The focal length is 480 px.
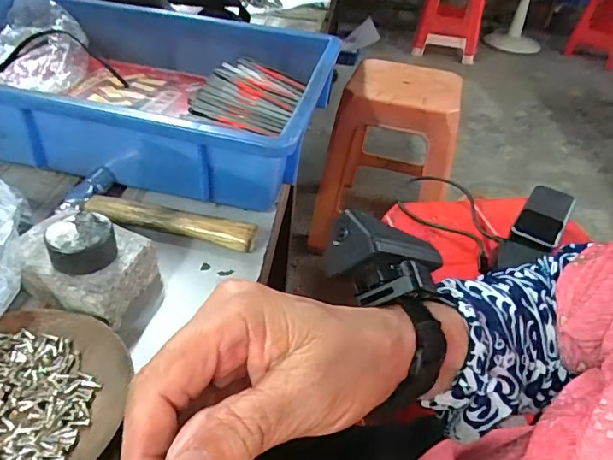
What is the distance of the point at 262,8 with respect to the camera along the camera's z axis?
929 millimetres

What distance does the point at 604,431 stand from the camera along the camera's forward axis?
19.5cm

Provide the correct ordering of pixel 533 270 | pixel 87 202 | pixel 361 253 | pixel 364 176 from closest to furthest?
pixel 361 253 → pixel 533 270 → pixel 87 202 → pixel 364 176

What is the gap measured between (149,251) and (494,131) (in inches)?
85.73

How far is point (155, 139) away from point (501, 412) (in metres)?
0.304

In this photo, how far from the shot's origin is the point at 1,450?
225 millimetres

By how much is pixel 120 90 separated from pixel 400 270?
1.513ft

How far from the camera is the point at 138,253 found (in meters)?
0.309

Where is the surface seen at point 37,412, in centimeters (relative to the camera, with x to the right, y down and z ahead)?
(-13.3, 9.0, 24.1)

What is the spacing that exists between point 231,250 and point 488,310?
184 millimetres

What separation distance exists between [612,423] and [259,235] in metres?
0.254

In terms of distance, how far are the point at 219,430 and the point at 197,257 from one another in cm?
21.3

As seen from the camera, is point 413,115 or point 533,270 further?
point 413,115

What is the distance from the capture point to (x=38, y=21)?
1.963 feet

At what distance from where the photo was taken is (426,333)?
0.220m

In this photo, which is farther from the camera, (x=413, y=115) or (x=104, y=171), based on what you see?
(x=413, y=115)

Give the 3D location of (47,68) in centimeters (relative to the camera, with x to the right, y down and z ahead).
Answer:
(-30.1, -18.8, 55.3)

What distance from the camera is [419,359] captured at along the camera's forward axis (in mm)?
217

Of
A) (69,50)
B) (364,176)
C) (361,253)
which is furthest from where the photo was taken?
(364,176)

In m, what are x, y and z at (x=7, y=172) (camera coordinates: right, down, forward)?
(-0.260, -0.050, 0.418)

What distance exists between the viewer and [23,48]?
0.572 m

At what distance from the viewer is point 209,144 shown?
34.6 cm

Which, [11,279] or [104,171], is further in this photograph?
[104,171]
